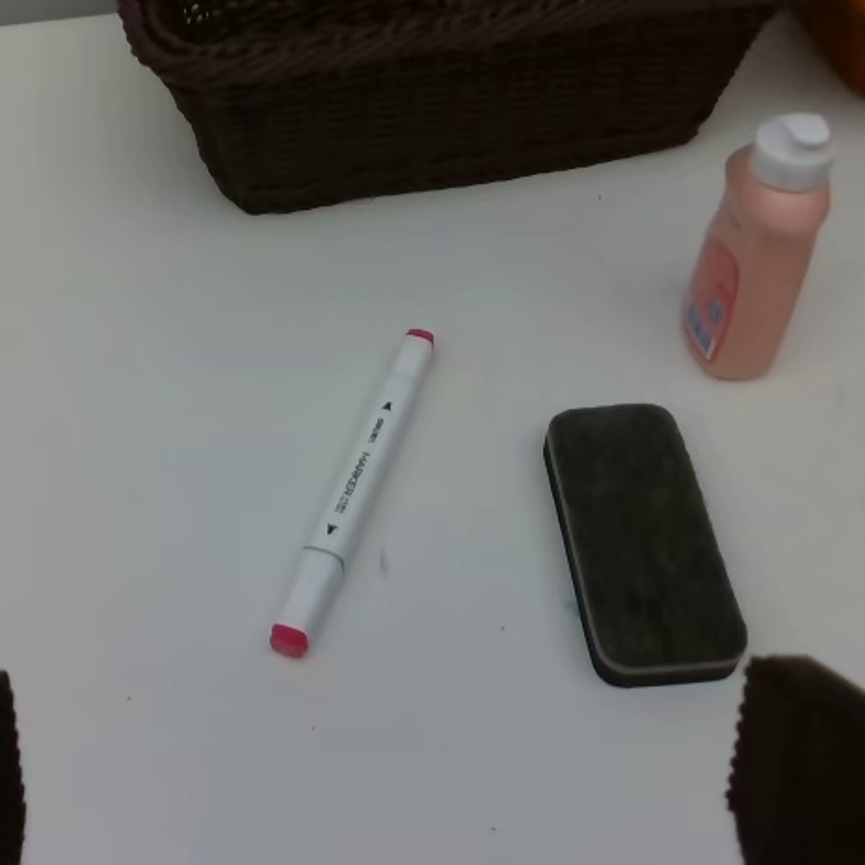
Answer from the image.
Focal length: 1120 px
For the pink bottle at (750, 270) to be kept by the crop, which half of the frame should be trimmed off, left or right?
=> left
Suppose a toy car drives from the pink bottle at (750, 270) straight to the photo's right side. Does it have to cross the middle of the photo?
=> no
